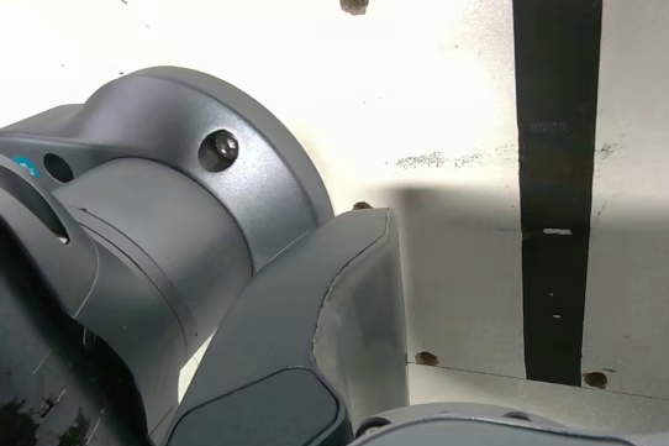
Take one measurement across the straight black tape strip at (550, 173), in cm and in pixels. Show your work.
Real span ≈ 2.0 cm
Edges: (519, 173), (593, 173)
Apparent span = 593 - 519 = 74 px
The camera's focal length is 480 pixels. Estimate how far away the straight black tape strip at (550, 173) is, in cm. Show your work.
Distance = focal length · real span / apparent span = 480 · 2.0 / 74 = 13.0 cm
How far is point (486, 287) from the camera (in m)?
0.167
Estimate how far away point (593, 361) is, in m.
0.171
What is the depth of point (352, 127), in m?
0.148
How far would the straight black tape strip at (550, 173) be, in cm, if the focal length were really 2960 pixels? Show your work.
Distance = focal length · real span / apparent span = 2960 · 2.0 / 74 = 80.0 cm
